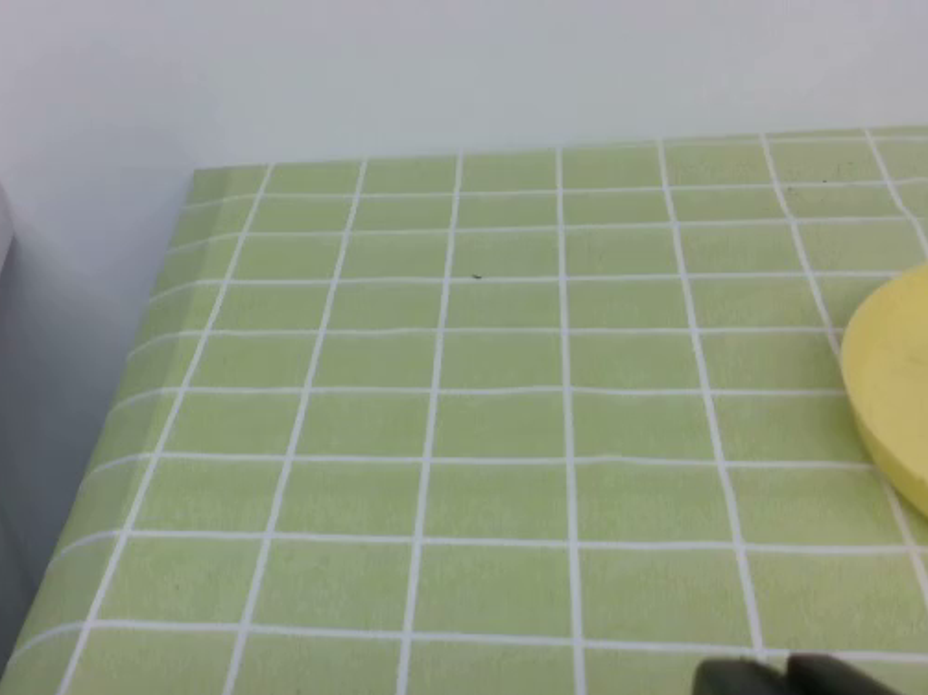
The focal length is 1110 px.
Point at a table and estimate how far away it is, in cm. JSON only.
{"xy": [358, 552], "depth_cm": 37.0}
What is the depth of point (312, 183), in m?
0.58
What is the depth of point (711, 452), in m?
0.39
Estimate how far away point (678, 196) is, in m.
0.53
